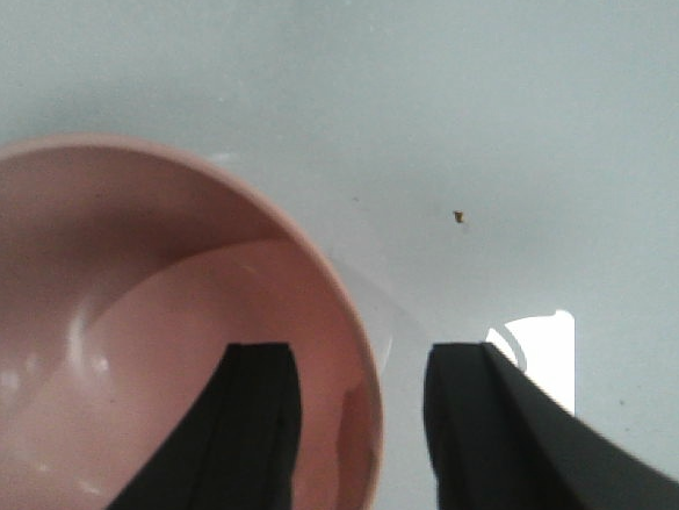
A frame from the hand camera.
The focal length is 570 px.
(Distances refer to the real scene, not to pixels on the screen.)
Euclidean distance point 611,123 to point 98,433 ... 0.189 metres.
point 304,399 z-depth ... 0.182 metres.
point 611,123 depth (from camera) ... 0.177 metres.
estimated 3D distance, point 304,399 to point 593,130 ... 0.124 metres.
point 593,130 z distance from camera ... 0.178 metres.
